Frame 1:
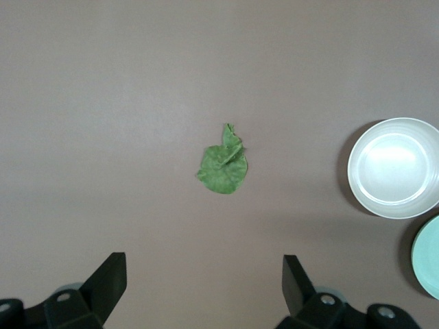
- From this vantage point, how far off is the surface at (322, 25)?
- about 519 millimetres
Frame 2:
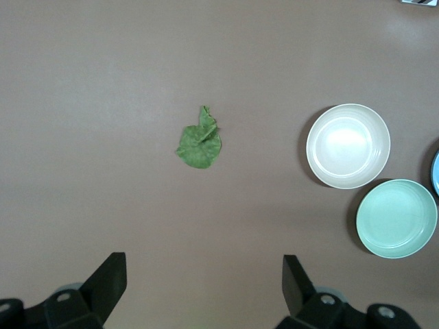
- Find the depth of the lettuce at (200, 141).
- about 617 millimetres
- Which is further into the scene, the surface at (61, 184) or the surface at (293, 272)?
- the surface at (61, 184)
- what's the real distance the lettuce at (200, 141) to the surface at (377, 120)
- about 412 millimetres
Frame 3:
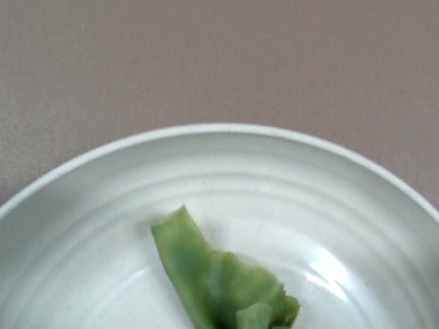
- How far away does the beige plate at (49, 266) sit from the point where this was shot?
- about 159 millimetres
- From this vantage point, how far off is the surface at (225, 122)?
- about 177 millimetres
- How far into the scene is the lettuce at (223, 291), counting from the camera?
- about 153 millimetres
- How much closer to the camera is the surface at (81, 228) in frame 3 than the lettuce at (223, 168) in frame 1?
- 389 millimetres
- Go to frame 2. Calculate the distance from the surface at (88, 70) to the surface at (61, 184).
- about 276 millimetres
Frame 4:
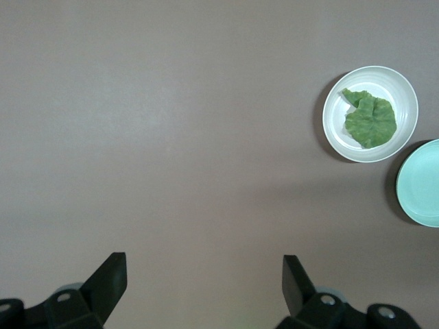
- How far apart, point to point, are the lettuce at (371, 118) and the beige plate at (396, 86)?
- about 84 millimetres
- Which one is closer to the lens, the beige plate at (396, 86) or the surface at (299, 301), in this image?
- the surface at (299, 301)
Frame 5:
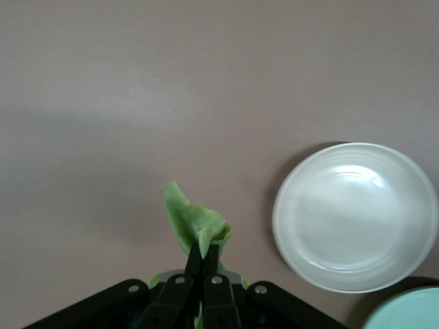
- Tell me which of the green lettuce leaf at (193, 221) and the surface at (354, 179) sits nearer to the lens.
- the green lettuce leaf at (193, 221)
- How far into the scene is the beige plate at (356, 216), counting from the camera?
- about 347 millimetres
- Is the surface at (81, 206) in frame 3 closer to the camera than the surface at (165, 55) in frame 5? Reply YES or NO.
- YES
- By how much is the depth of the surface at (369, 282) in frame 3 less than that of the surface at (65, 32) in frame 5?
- 205 millimetres
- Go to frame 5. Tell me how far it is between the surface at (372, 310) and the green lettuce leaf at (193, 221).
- about 355 millimetres
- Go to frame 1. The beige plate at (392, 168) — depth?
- about 521 millimetres
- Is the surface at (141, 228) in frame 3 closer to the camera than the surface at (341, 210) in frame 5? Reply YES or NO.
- YES
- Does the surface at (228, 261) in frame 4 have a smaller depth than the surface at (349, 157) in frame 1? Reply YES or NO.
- NO
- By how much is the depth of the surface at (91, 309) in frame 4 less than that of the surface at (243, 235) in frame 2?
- 539 millimetres
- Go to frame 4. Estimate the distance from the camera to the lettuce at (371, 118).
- about 555 millimetres
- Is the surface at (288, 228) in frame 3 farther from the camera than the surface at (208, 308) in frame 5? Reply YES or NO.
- YES
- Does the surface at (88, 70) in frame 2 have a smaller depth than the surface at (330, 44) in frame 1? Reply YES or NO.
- NO
